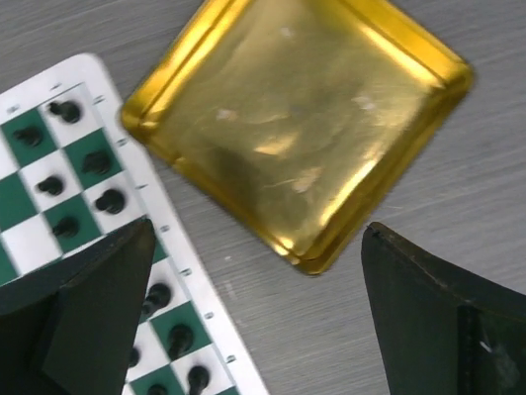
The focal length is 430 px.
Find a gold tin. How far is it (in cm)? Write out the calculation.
Pixel: (295, 99)
Edges: (193, 16), (397, 178)
Size in pixels = √((397 − 193)² + (178 − 16)²) = 260 px
Real size ≈ 18.6 cm
Distance from the camera = focal length × real size / size in pixels = 430 × 18.6 / 260 = 30.8 cm
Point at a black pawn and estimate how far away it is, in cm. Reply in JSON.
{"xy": [199, 374], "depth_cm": 32.6}
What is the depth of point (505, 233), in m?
0.322
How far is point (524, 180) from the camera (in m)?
0.320
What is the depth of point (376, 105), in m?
0.319
